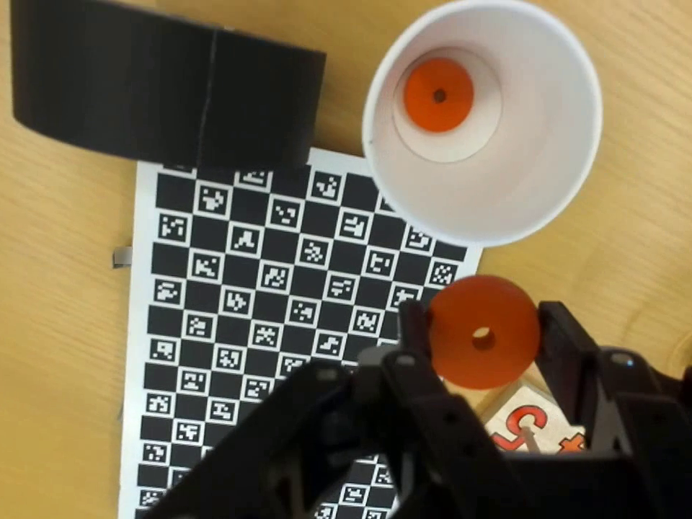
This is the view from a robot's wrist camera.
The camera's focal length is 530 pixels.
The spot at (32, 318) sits 35.4 centimeters from the camera.
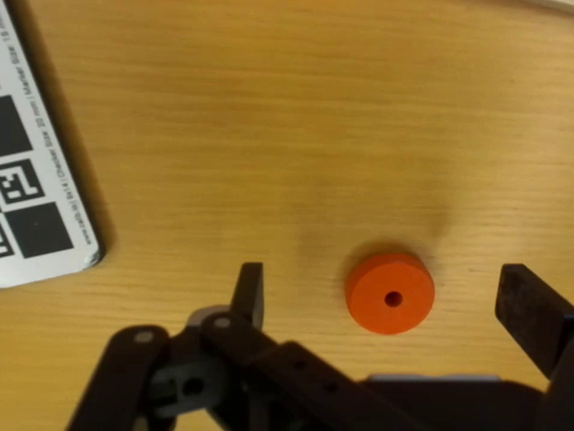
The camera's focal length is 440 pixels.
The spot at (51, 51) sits 16.0 centimeters from the camera.
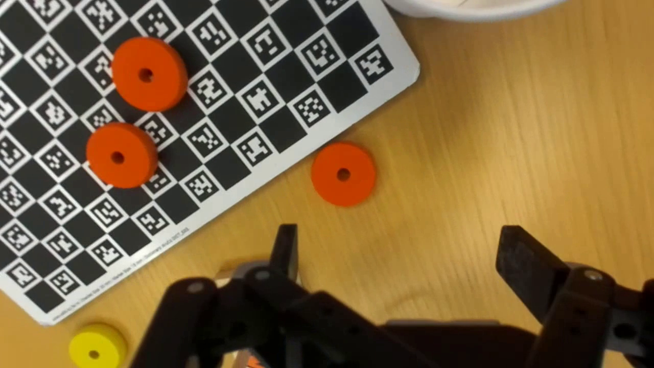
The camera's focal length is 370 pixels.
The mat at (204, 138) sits 21.2 centimeters from the camera.
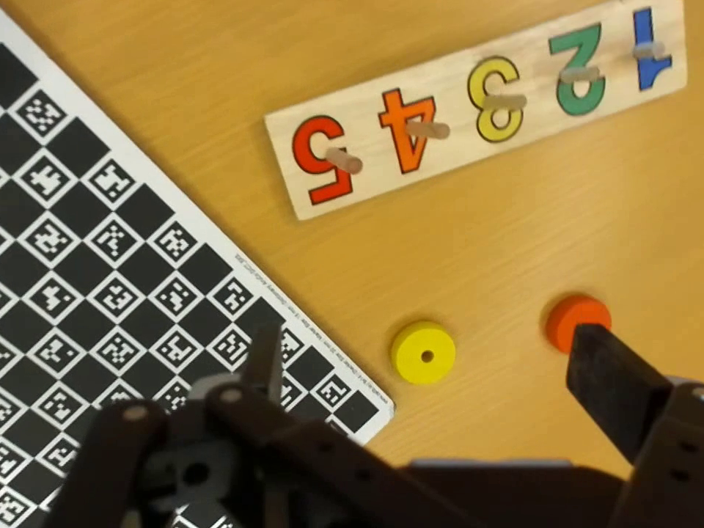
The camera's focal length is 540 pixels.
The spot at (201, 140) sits 25.5 centimeters from the camera.
